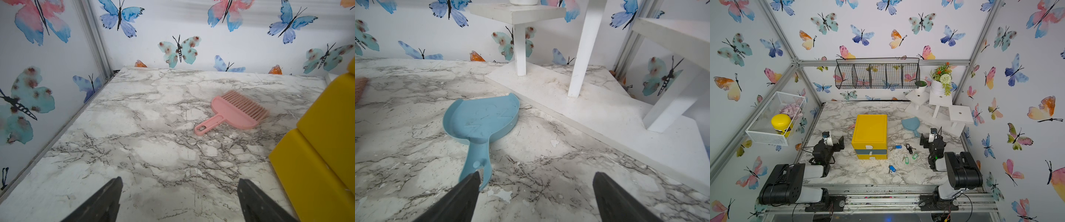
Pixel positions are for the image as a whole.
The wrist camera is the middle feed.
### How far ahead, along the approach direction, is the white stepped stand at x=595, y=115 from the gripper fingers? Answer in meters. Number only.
0.162

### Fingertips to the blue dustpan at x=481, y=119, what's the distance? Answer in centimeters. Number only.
19.0

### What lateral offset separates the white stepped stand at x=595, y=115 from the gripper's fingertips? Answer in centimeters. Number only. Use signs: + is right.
12.5

